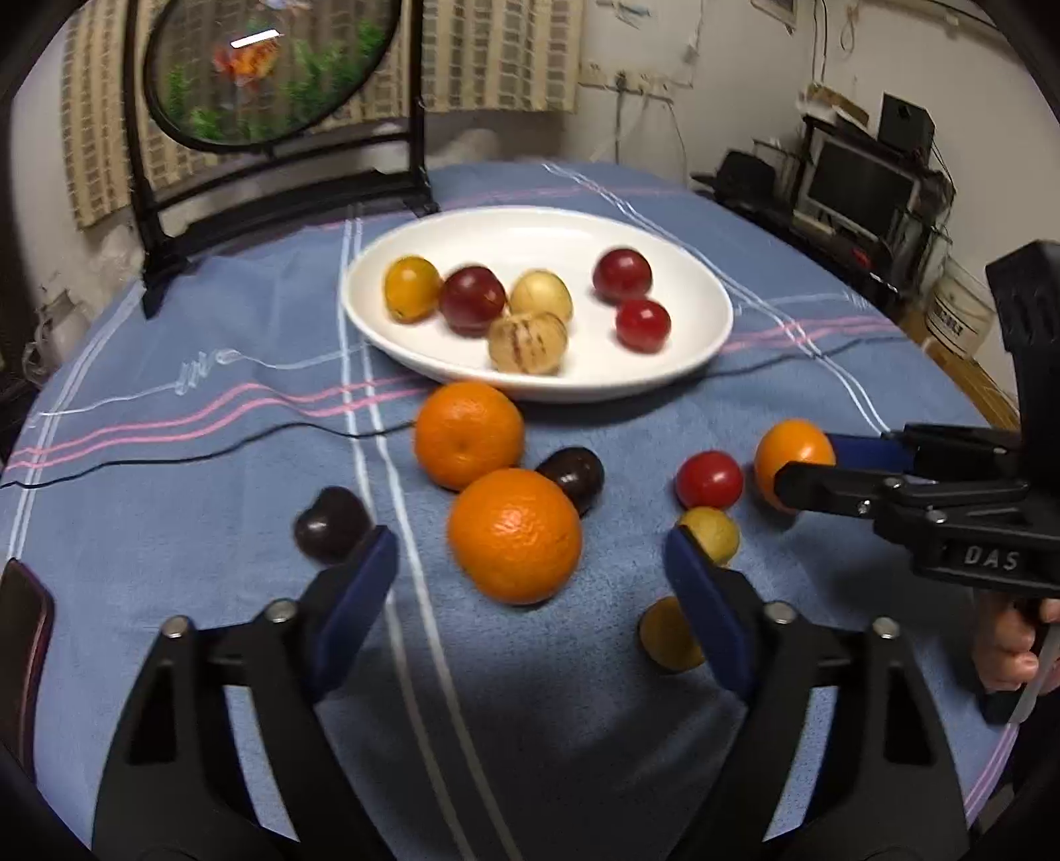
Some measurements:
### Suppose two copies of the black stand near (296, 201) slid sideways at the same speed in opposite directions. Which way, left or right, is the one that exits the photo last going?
right

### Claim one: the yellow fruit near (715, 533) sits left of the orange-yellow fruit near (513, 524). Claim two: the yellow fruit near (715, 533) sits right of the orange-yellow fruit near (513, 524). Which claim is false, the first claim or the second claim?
the first claim

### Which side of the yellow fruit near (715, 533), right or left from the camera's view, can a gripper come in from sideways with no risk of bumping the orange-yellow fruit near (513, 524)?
right

